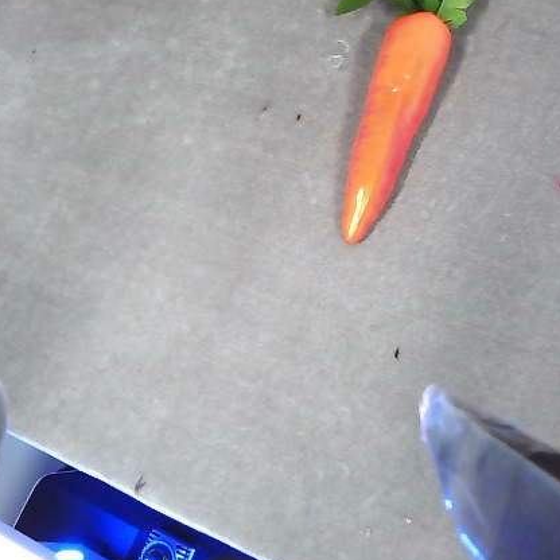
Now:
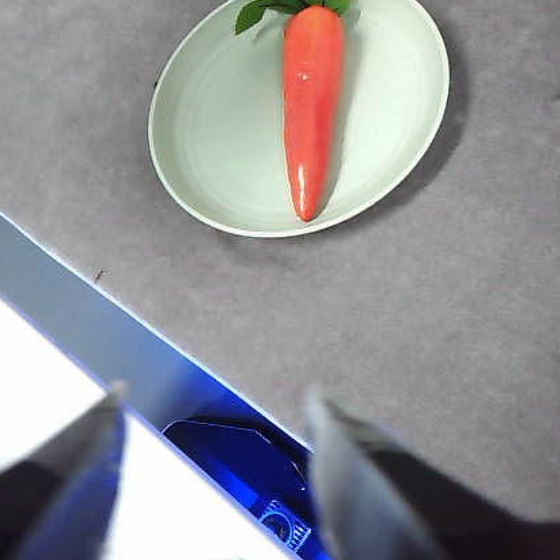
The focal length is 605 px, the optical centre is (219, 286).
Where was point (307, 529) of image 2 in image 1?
[190, 550]
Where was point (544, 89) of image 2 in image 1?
[251, 104]
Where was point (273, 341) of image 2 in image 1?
[50, 377]
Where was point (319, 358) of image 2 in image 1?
[94, 385]
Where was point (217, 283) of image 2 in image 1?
out of view
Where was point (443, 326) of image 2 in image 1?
[197, 331]
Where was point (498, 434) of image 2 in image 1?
[254, 419]
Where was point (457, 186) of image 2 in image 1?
[192, 201]
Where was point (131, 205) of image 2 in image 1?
out of view
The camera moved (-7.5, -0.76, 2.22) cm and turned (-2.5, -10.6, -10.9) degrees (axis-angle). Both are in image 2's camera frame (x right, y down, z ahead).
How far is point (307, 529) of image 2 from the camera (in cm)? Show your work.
Same point in image 1: (190, 550)
Lens distortion: small
Without the rotation = (190, 550) rotated by (2.5, 10.6, 10.9) degrees = (255, 520)
Shift in x = 255 - 307 = -52 px
Pixels from centre = 255 - 219 = 36 px
Depth = (focal length · move right - pixels from centre · move ahead) / shift = (605 · (-7.5) - 36 · 2.22) / (-52) = (-4537.5 - 79.92) / (-52) = -4617.42 / (-52) = 88.8 cm
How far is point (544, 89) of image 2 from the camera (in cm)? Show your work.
Same point in image 1: (251, 104)
Lens distortion: small
Without the rotation = (251, 104) rotated by (2.5, 10.6, 10.9) degrees = (405, 89)
Shift in x = 405 - 544 = -139 px
Pixels from centre = 405 - 219 = 186 px
Depth = (focal length · move right - pixels from centre · move ahead) / shift = (605 · (-7.5) - 186 · 2.22) / (-139) = (-4537.5 - 412.92) / (-139) = -4950.42 / (-139) = 35.6 cm
